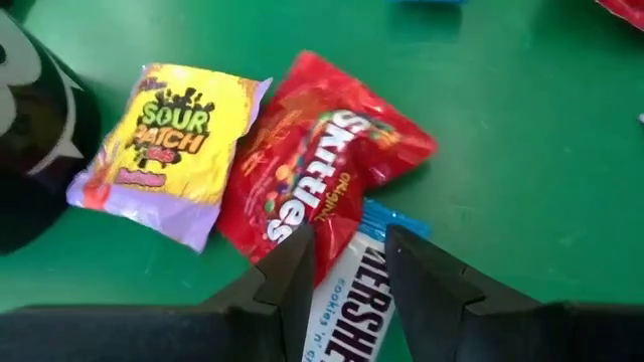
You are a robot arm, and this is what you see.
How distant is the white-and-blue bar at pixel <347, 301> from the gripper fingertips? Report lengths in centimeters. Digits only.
2.1

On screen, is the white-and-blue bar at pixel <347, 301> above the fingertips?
no

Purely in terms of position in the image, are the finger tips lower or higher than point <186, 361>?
higher

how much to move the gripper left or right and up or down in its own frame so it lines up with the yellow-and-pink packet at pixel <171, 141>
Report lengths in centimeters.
left 7.8; up 2.4

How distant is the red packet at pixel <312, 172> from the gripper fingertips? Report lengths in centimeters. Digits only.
2.9

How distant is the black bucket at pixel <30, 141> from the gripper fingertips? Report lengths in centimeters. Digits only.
13.2

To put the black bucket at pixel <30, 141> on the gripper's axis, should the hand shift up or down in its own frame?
up

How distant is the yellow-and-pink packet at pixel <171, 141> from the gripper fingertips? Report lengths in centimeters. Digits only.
9.2

